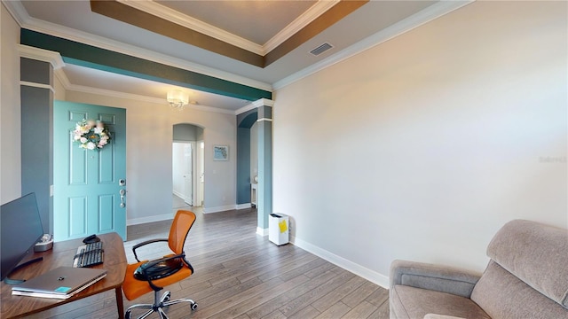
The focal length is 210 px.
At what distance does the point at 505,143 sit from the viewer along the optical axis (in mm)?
1606

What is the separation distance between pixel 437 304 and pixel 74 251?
2672mm

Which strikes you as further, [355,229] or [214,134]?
[214,134]

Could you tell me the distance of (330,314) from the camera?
195 centimetres

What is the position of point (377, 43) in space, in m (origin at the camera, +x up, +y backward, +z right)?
(1.31, -2.38, 1.06)

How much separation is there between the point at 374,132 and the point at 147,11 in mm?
2748

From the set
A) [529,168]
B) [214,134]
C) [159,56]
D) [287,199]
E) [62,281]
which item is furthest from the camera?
[214,134]

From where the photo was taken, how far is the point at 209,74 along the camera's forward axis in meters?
3.18

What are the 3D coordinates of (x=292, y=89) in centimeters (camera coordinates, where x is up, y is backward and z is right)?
(119, -355, 14)

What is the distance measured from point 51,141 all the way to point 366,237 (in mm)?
3648

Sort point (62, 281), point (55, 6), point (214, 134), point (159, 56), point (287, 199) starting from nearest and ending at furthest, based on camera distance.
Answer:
point (62, 281), point (55, 6), point (159, 56), point (287, 199), point (214, 134)

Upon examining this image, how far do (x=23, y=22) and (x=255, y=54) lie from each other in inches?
91.6

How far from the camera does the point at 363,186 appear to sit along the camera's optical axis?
2547mm

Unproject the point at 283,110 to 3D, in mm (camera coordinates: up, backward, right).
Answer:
(880, -3768, -8)

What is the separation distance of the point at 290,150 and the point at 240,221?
234 centimetres

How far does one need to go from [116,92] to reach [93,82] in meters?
0.50

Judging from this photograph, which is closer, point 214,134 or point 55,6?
point 55,6

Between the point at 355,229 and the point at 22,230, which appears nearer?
the point at 22,230

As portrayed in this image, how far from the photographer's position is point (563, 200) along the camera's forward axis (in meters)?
1.40

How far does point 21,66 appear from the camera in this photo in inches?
80.5

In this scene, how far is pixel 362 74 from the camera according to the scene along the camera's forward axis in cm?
253

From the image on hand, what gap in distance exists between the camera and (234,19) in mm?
2365

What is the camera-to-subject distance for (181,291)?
228 cm
